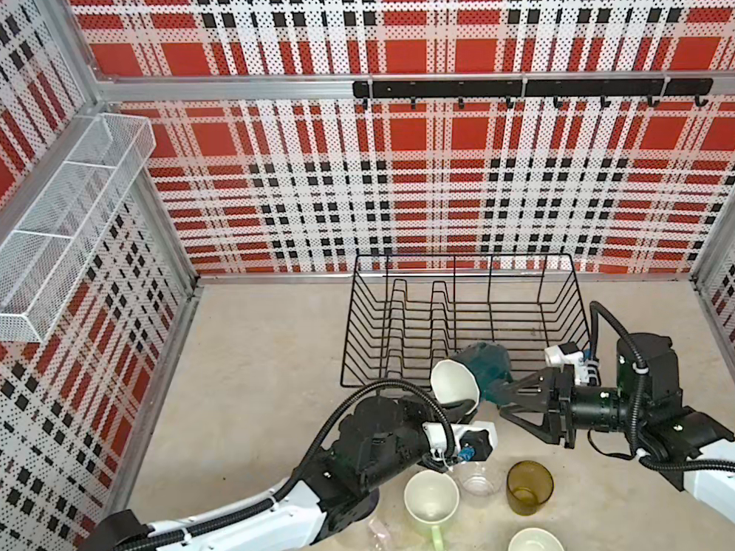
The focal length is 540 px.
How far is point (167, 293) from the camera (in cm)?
120.8
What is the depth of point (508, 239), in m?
1.235
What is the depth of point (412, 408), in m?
0.719
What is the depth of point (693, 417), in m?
0.614
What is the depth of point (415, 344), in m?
1.088
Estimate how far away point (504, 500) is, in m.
0.887
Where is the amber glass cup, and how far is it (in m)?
(530, 485), 0.901 m
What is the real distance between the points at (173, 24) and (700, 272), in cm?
115.2
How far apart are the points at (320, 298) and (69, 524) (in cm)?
61.8
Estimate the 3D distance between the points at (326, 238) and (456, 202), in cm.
30.5
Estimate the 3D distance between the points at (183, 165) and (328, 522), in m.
0.785
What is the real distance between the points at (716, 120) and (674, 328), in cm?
40.6
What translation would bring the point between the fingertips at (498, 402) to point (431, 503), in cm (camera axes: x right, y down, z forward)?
-9.1, 18.3, 13.7
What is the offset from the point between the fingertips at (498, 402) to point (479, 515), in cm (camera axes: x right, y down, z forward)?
-1.2, 20.5, 14.0
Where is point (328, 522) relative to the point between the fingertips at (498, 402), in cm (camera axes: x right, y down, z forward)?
-20.9, 11.1, -15.3
